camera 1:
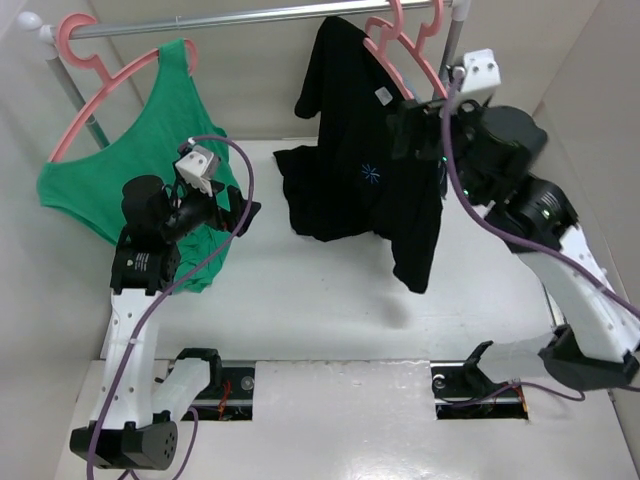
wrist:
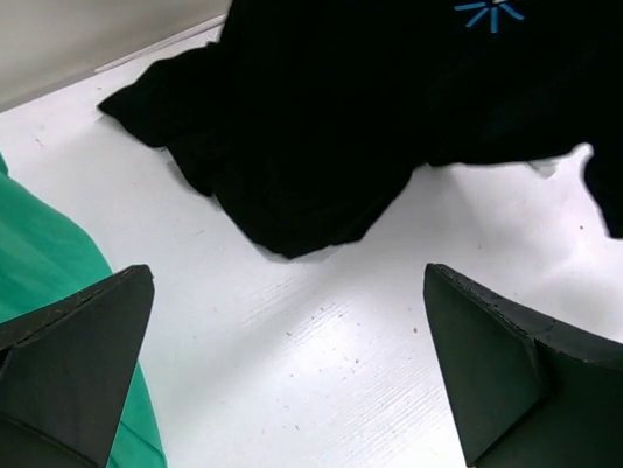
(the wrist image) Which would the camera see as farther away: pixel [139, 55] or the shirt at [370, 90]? pixel [139, 55]
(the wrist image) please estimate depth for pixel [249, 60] 50.8 cm
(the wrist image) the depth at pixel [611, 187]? 40.2 cm
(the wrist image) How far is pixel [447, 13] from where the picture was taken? 38.2 cm
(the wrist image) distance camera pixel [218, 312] 46.6 cm
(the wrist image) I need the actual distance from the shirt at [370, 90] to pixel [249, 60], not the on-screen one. 14.2 cm
